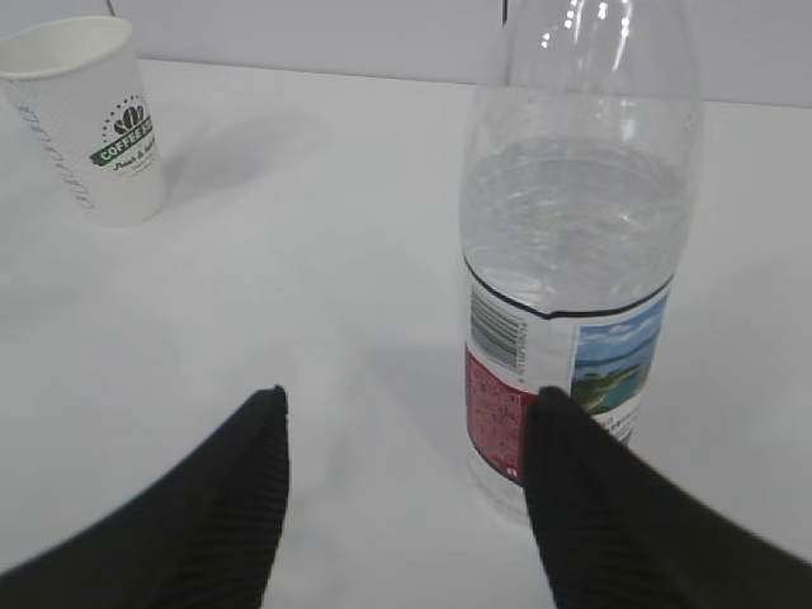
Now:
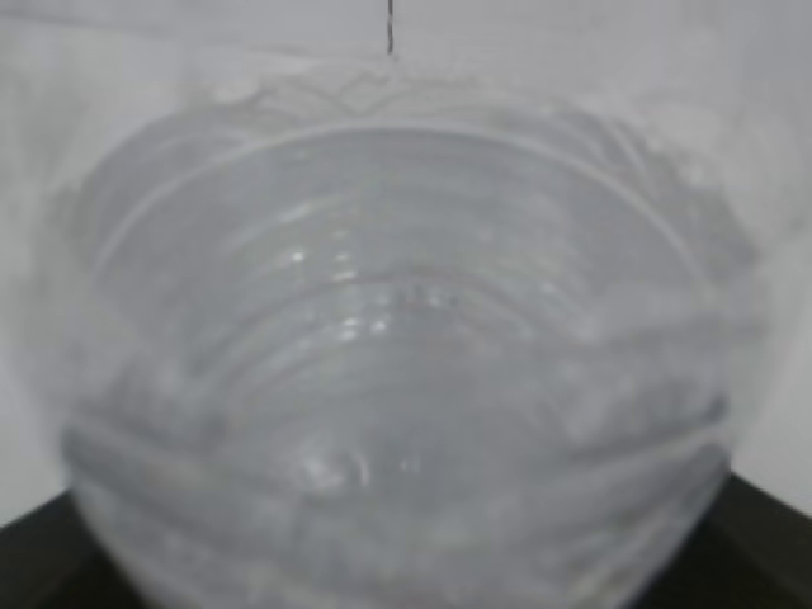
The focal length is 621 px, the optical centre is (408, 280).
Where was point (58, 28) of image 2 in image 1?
[262, 70]
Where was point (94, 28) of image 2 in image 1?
[287, 69]
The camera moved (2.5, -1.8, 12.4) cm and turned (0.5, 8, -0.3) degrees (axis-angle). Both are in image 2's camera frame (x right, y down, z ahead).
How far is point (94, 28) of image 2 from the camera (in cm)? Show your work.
In image 1: (287, 69)
Lens distortion: small
Without the rotation = (287, 69) rotated by (-0.5, -8, 0.3) degrees = (196, 66)
Disparity in x = 196 - 94 = 102 px
Pixels from centre = 196 - 408 = -212 px
Depth = (focal length × move right - pixels from centre × move ahead) / disparity = (621 × 2.5 - (-212) × 12.4) / 102 = (1552.5 - (-2628.8)) / 102 = 4181.3 / 102 = 41.0 cm
